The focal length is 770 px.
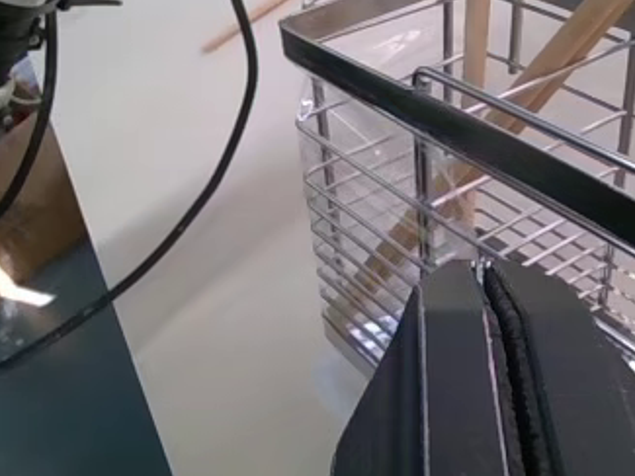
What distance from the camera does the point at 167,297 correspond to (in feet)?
1.276

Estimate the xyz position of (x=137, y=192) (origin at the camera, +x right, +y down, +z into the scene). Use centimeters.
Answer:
(-10.4, -2.7, 45.7)

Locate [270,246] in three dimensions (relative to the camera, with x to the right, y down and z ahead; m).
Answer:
(-0.023, 0.004, 0.389)

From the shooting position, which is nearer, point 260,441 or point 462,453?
point 462,453

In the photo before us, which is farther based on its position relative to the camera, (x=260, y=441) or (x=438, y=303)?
(x=260, y=441)

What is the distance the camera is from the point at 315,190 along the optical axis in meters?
0.254

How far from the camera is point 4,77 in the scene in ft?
1.058

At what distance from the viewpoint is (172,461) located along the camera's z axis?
324mm

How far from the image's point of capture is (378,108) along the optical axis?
0.674 feet

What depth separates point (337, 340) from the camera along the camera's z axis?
0.328 metres

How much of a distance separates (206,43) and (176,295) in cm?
23.7

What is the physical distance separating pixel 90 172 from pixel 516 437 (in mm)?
453

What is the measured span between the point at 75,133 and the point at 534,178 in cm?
42.4

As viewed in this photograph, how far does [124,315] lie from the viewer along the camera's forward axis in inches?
15.37

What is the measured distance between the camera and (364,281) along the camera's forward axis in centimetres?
26.2

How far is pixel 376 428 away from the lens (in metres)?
0.069

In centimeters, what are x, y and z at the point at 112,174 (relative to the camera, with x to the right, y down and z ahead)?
(-12.4, -3.9, 47.8)

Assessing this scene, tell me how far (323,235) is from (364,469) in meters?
0.196

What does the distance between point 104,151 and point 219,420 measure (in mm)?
234

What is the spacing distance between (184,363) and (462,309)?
293 mm
